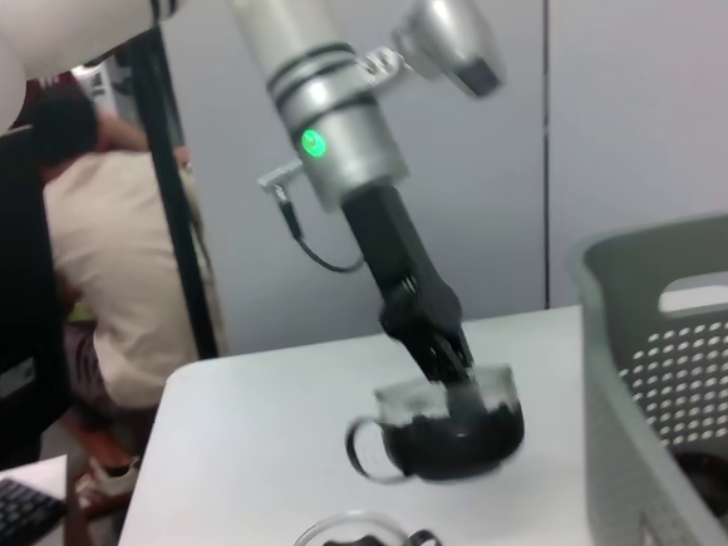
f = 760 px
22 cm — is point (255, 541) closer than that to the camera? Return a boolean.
False

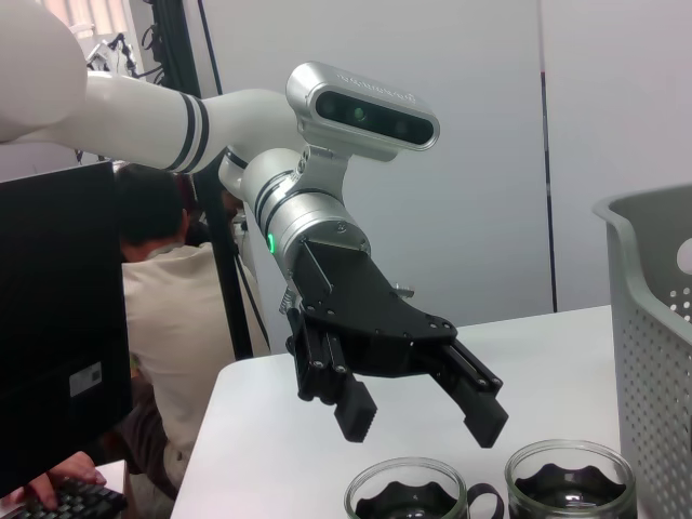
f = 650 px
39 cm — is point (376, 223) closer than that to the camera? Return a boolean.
False

